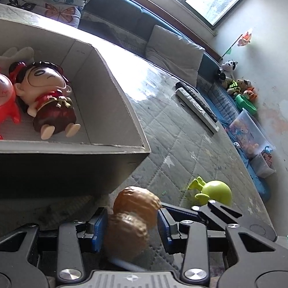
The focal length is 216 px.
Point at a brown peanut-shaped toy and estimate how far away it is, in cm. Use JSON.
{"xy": [133, 218], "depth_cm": 16.7}
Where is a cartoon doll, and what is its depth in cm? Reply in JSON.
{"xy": [47, 93], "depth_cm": 18.7}
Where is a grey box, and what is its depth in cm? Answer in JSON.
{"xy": [114, 85], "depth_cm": 22.4}
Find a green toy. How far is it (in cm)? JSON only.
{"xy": [215, 192], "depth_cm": 28.0}
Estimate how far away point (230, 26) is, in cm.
229.2
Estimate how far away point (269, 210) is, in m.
1.708
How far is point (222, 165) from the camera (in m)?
0.457
